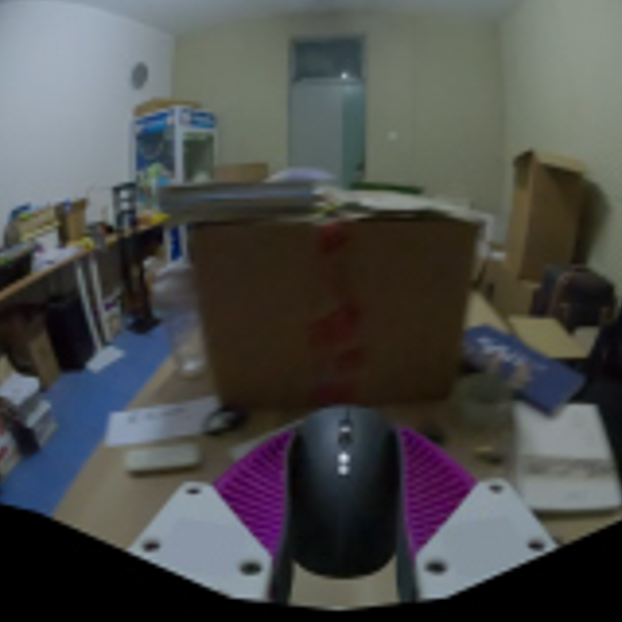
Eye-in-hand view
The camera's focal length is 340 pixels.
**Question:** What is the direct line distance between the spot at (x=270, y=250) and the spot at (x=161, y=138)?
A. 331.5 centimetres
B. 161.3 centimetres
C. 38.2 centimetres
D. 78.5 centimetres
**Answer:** A

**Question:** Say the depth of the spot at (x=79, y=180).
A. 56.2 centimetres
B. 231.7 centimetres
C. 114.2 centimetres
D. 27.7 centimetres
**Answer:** B

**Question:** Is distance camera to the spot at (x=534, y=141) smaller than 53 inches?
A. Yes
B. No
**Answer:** B

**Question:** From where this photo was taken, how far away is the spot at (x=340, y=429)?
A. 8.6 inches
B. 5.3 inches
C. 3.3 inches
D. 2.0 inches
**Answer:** B

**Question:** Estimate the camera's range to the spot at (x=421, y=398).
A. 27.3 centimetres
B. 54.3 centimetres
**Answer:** B

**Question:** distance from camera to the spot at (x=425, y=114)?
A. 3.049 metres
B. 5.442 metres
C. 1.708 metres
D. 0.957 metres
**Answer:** A

